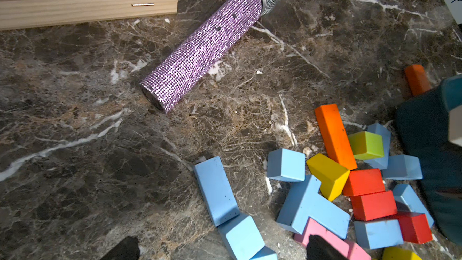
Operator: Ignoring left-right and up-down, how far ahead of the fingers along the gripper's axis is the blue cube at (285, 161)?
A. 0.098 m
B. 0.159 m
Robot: A.
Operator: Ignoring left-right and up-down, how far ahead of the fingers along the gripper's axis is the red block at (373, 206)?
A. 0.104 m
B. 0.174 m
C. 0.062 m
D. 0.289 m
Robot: A.
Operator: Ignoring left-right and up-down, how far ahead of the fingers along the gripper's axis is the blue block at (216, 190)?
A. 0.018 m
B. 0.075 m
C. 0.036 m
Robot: B.
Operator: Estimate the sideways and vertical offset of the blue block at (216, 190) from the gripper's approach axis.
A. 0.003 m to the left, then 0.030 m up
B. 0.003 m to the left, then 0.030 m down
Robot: B.
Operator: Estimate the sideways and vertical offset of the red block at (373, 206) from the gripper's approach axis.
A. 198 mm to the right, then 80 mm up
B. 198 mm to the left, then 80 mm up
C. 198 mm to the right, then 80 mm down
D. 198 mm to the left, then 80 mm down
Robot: C.
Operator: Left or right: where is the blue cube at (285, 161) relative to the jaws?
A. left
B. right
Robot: B.
